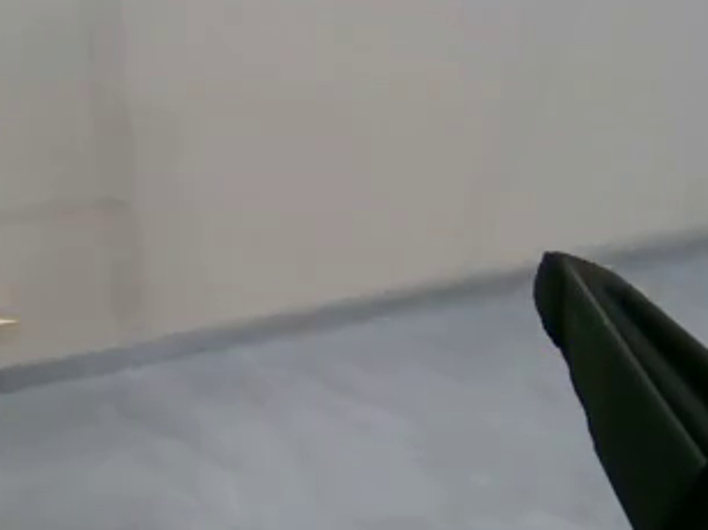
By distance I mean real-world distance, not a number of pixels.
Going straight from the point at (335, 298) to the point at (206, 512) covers 14.0in.
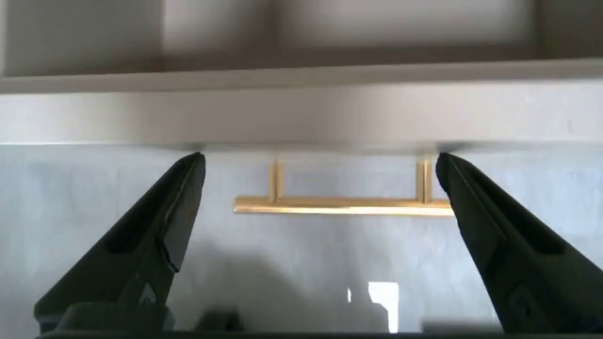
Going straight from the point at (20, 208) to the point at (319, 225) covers 12.3in.
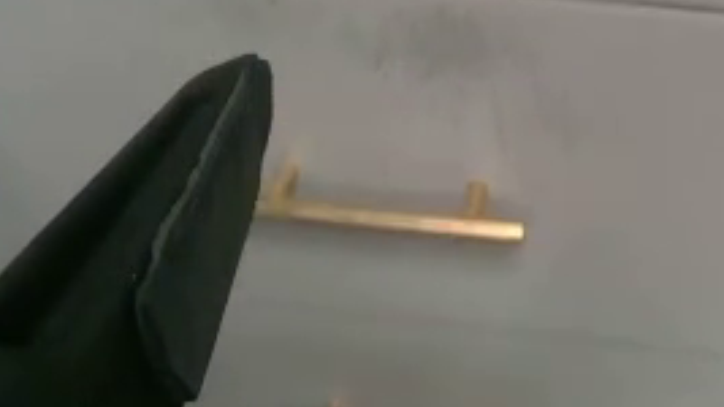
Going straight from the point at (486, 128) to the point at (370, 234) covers 4.3in.
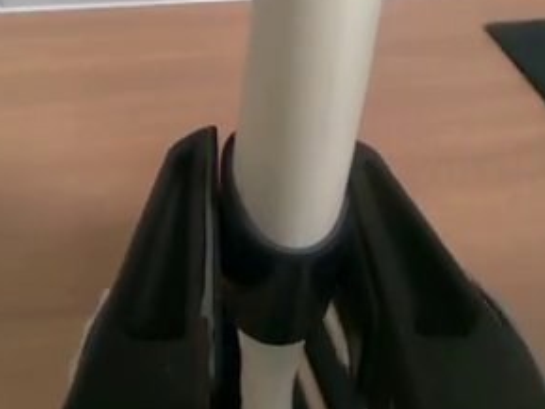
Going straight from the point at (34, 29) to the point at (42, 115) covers 5.1in.
